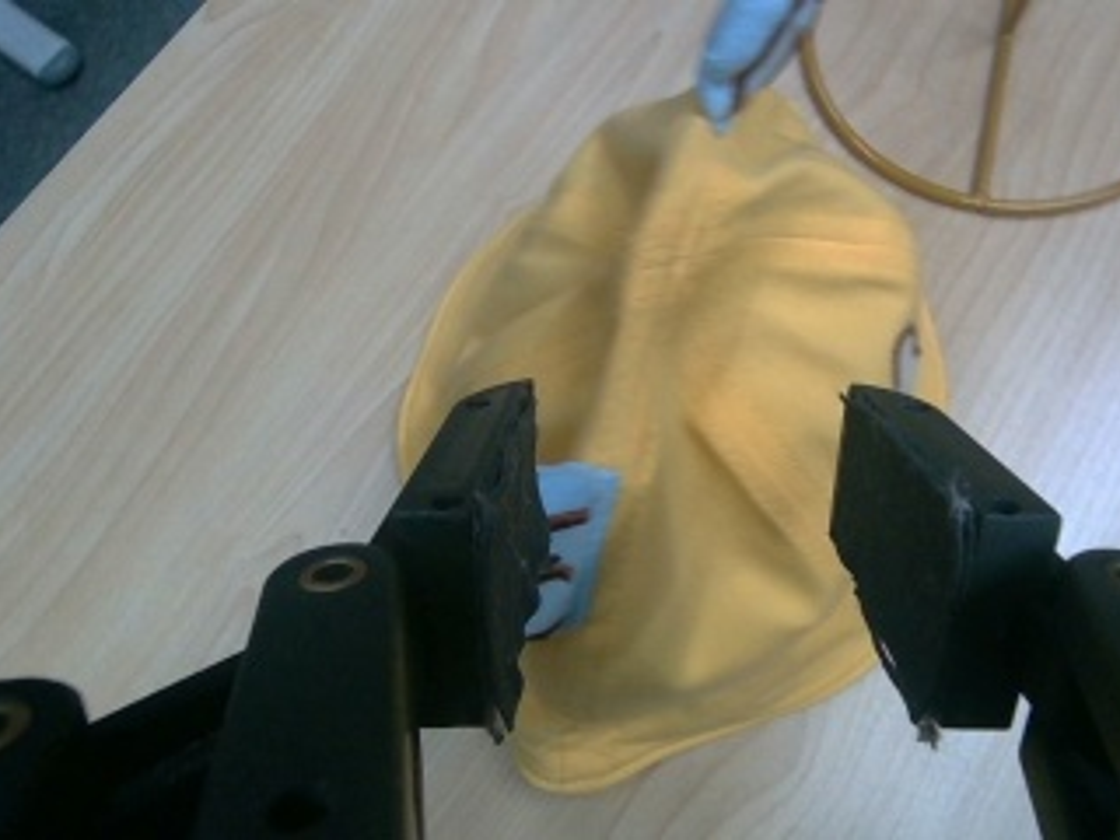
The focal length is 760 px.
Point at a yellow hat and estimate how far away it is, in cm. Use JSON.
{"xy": [719, 435], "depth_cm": 17.4}
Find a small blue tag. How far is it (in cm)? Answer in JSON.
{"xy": [572, 565], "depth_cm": 15.2}
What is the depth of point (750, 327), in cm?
17.3
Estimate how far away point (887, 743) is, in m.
0.240
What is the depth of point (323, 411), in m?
0.287
